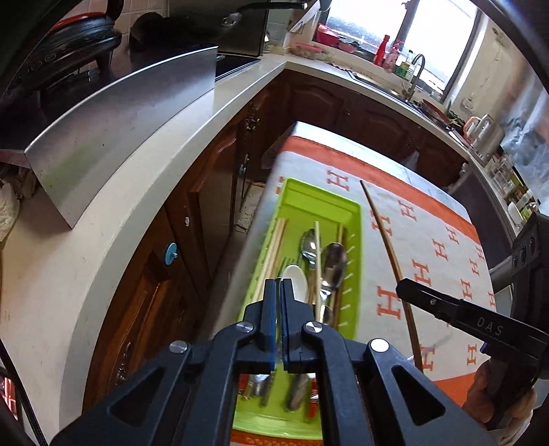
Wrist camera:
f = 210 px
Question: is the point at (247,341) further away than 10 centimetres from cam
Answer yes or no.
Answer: no

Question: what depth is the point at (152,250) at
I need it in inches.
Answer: Roughly 9.7 inches.

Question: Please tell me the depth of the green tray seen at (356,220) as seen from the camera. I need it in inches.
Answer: 11.2 inches from the camera.

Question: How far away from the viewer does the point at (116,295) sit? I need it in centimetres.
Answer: The point at (116,295) sits about 17.4 centimetres away.

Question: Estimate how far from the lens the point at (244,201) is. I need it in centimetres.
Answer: Maybe 99.0 centimetres.

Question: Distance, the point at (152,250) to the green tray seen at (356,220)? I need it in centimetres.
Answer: Around 28.3 centimetres, point to point.

